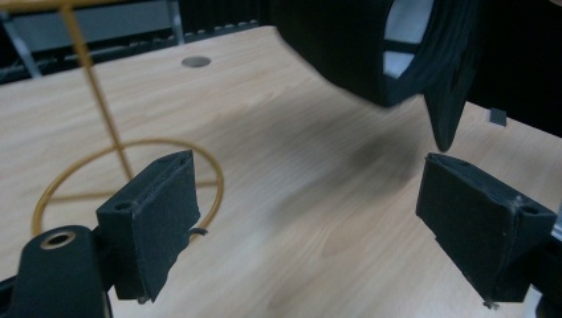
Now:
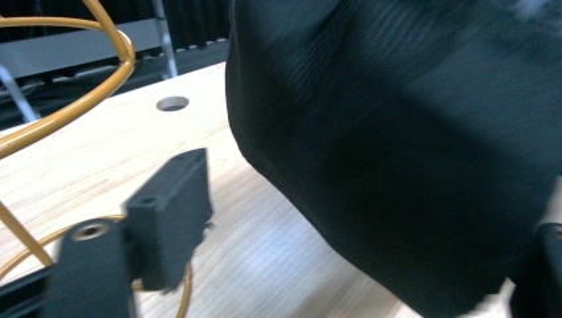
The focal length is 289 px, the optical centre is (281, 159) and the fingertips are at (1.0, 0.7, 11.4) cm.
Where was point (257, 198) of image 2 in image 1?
[274, 133]
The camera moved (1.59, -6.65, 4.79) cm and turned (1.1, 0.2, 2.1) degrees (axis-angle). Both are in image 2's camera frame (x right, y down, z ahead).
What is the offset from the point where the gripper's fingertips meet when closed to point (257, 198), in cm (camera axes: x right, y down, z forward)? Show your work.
Match in image 1: (274, 133)
Lens distortion: small
With the camera's turn undone = (274, 133) rotated by (-1.1, -0.2, -2.1) degrees = (272, 139)
Shift in y = 139 − 198 = -59 px
Pixels from centre = 139 − 159 = -20 px
Depth = (focal length × move down − pixels from centre × move ahead) ÷ shift = (289 × (-6.65) − (-20) × 4.79) ÷ (-59) = (-1921.85 − (-95.8)) ÷ (-59) = -1826.05 ÷ (-59) = 30.9 cm
Right of the camera = (x − centre x) × depth ÷ focal length = (257 − 281) × 30.9 ÷ 289 = -2.6 cm
Down from the camera = (y − centre y) × depth ÷ focal length = (198 − 159) × 30.9 ÷ 289 = 4.2 cm
From the fingertips = (right, down, depth) − fingertips = (-2.6, 4.2, 30.9) − (1.0, 0.7, 11.4) = (-3.6, 3.5, 19.5) cm
Would closing now pinch that exact spot? no
